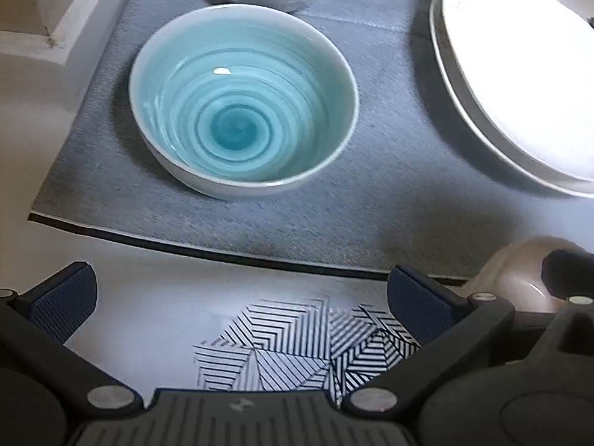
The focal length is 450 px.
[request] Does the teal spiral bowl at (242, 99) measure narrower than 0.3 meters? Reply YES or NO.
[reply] YES
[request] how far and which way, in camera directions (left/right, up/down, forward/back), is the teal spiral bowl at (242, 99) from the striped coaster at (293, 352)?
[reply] left by 0.028 meters, then up by 0.143 meters, then forward by 0.061 meters
